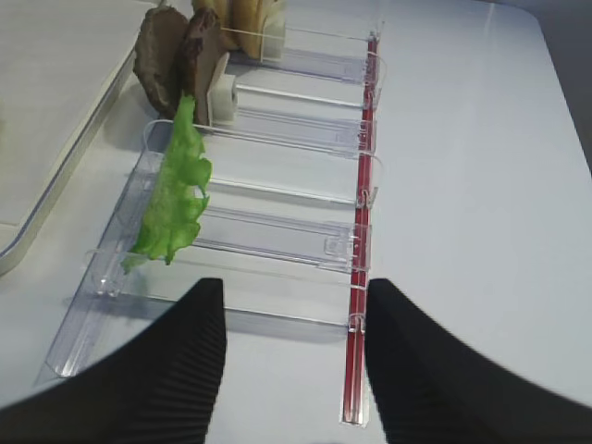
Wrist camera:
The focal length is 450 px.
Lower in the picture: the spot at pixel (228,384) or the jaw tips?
In the picture, the spot at pixel (228,384) appears lower than the jaw tips.
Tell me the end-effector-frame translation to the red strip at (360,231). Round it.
You'd move 2 in right, 3 in down and 8 in forward.
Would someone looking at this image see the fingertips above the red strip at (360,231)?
No.
